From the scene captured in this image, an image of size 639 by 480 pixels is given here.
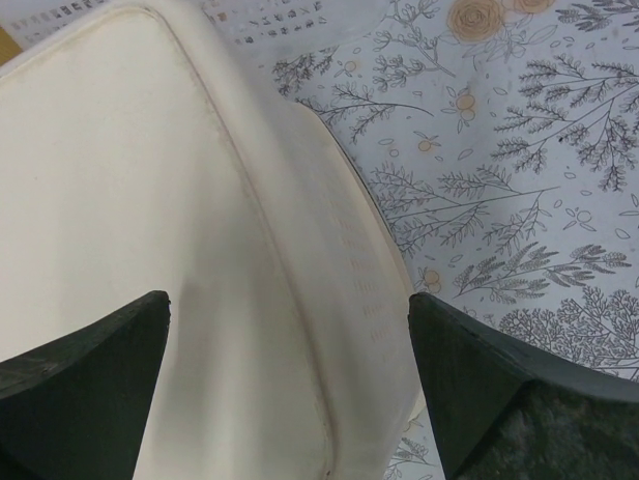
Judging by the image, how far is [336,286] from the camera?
15.3 centimetres

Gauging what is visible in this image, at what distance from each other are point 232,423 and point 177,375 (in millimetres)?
27

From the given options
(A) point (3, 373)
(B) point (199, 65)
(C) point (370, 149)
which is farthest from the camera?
(C) point (370, 149)

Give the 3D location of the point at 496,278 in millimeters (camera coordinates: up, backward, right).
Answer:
(-27, -317, 122)

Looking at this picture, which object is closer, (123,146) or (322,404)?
(322,404)

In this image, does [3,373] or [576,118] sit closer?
[3,373]

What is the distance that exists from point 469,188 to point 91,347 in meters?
0.290

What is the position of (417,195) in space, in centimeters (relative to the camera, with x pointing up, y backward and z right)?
(3.3, -33.7, 7.2)

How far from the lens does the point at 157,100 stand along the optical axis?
0.571 feet

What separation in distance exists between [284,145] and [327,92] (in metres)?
0.217

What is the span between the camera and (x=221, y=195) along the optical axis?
0.162 meters

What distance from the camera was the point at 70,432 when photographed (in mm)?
80

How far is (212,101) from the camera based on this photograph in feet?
0.552

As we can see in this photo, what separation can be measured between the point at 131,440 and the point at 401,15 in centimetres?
35.3

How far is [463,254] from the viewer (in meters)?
0.324

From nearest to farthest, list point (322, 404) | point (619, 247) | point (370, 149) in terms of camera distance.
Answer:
point (322, 404) → point (619, 247) → point (370, 149)

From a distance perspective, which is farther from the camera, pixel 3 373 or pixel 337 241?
pixel 337 241

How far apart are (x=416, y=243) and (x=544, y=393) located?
10.38 inches

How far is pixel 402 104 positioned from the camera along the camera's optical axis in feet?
1.142

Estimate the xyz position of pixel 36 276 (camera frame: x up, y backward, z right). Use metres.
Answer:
(-0.015, -0.180, -0.119)

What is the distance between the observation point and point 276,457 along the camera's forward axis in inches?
5.79

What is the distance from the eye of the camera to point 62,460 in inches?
3.05

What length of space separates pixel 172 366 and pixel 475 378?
109 mm
